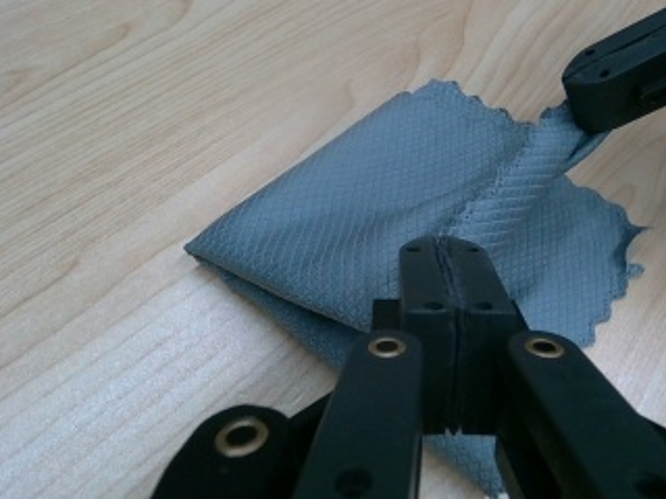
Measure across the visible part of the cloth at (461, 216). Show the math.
True size ≈ 16.8 cm
Edges: (194, 239), (615, 204)
Size in pixels = √((615 - 194)² + (239 - 204)²) = 422 px
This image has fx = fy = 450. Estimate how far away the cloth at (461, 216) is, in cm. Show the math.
Distance = focal length × true size / size in pixels = 450 × 16.8 / 422 = 17.9 cm
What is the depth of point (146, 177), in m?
0.172
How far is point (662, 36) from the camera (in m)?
0.135
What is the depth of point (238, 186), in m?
0.177
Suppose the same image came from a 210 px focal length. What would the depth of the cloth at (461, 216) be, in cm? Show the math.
Distance = focal length × true size / size in pixels = 210 × 16.8 / 422 = 8.4 cm
